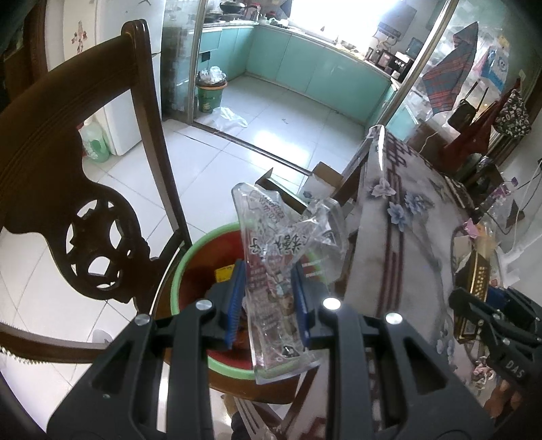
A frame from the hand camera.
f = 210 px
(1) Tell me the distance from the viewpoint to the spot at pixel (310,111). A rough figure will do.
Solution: Close to 209 cm.
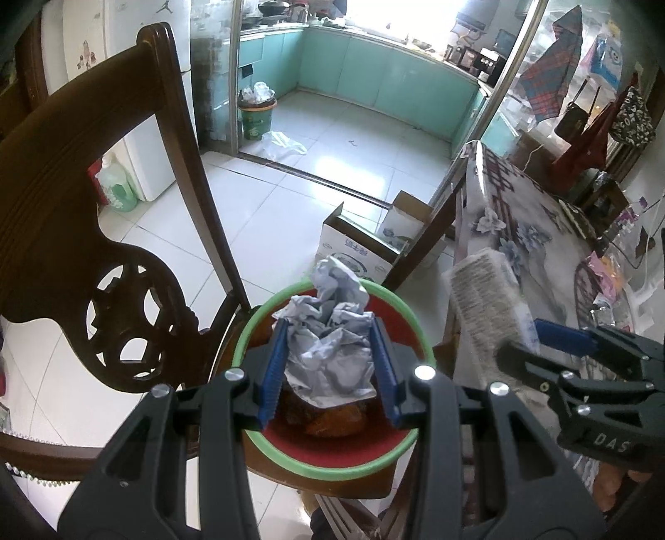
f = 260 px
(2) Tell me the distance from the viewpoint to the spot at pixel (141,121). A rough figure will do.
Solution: Close to 17 cm.
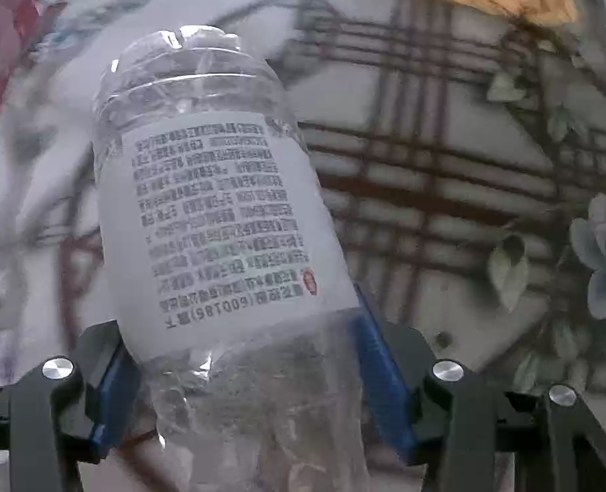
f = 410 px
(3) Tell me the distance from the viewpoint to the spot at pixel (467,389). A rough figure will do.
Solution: Close to 8 cm.
